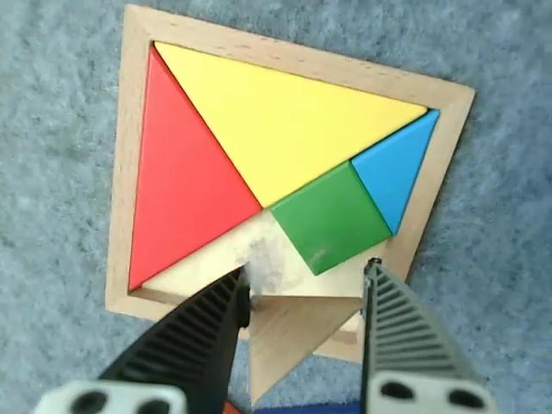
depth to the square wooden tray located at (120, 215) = 6 inches
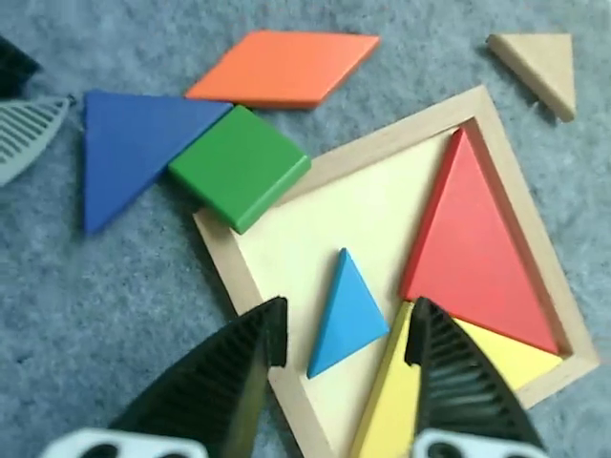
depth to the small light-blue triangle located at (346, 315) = 6 inches
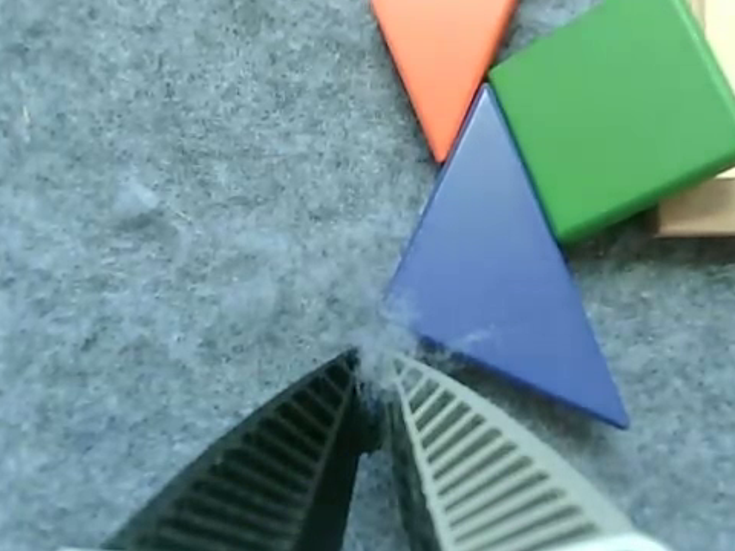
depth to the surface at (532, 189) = 5 inches
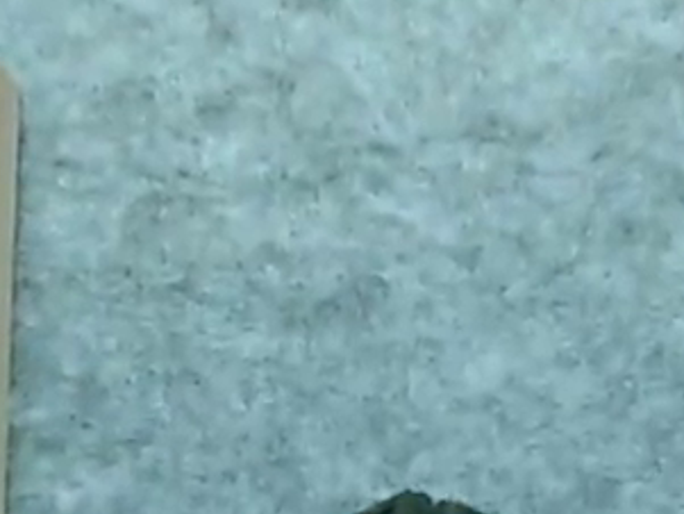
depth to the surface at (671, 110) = 6 inches
